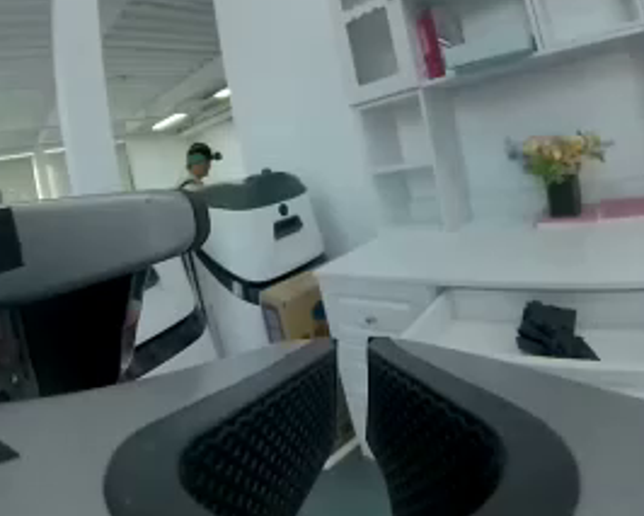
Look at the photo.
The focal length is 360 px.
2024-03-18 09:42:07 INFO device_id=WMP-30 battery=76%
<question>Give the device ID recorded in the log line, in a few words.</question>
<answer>WMP-30</answer>
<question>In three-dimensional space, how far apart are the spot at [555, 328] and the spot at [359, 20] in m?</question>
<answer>1.14 m</answer>
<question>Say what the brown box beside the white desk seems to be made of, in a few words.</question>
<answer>cardboard</answer>
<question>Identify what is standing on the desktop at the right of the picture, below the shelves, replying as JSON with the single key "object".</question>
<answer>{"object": "flowers in a black vase"}</answer>
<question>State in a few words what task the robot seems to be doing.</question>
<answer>handling a black item in a drawer</answer>
